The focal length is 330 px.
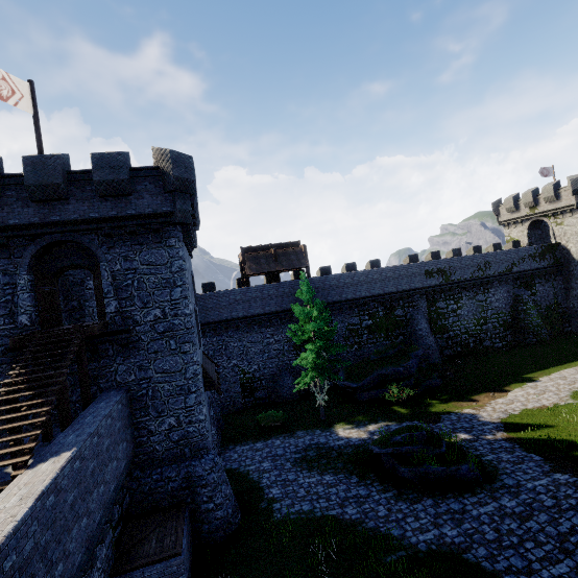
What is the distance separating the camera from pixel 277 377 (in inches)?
1222

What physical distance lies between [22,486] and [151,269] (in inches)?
368

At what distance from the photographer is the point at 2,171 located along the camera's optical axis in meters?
13.9

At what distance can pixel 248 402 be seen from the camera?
30.4 meters

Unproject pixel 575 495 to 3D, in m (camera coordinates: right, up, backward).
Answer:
(10.77, -7.71, -13.04)

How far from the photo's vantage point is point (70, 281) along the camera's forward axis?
21.5 m

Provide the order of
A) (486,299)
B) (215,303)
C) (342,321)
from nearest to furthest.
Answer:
(215,303) → (342,321) → (486,299)

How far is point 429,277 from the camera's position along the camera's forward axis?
3442cm

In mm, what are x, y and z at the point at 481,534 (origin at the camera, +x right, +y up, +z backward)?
(6965, -8858, -12607)

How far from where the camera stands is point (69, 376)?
14.4 meters

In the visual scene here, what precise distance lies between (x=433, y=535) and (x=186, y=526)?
31.0 feet

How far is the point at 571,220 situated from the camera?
37164 mm

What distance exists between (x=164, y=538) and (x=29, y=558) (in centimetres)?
780

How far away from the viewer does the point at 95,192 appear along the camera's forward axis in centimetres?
1424

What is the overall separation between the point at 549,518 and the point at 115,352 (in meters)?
18.1

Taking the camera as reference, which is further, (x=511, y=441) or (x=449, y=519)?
(x=511, y=441)

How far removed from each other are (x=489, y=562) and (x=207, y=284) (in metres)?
28.0

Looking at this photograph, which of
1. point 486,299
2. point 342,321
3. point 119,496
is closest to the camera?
point 119,496

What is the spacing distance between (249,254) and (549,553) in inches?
1054

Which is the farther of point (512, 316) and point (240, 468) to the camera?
point (512, 316)

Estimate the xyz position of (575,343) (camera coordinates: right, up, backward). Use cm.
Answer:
(2828, -533, -3347)

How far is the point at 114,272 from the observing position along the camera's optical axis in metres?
14.9
